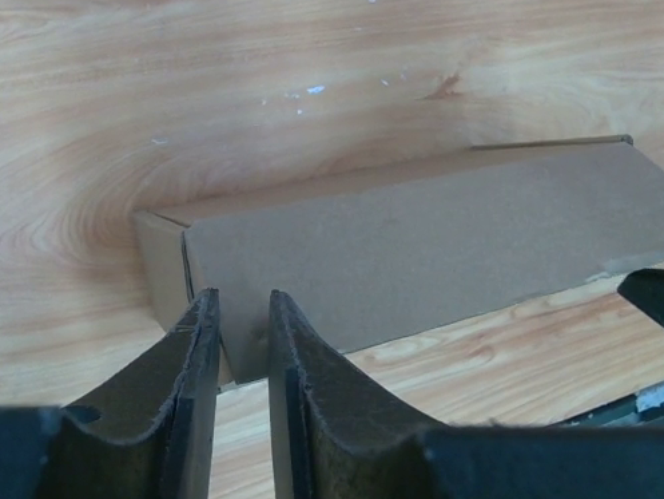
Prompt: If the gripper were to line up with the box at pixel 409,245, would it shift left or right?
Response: right

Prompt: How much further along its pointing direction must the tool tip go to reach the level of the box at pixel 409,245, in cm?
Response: approximately 2.8 centimetres

